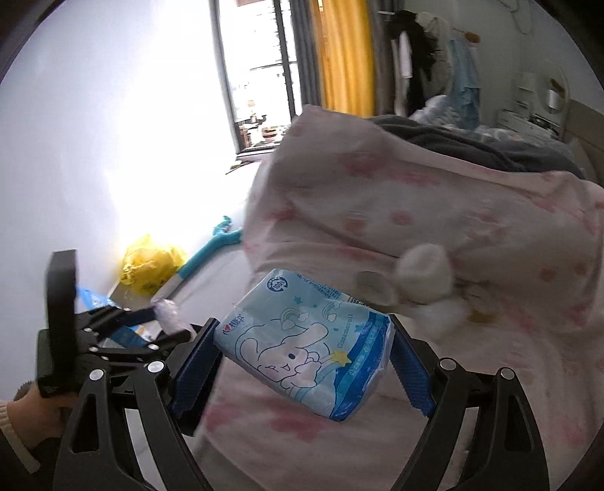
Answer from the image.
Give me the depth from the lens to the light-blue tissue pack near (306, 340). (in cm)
Looking through the camera, the light-blue tissue pack near (306, 340) is about 9.7 cm away.

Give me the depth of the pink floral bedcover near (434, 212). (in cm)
Looking through the camera, the pink floral bedcover near (434, 212) is about 24.4 cm away.

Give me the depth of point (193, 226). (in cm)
Looking through the camera, point (193, 226) is about 131.1 cm away.

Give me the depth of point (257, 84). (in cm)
Looking through the camera, point (257, 84) is about 226.3 cm away.

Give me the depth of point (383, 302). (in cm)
Looking through the camera, point (383, 302) is about 22.1 cm away.

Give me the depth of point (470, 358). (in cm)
Looking through the camera, point (470, 358) is about 16.8 cm away.

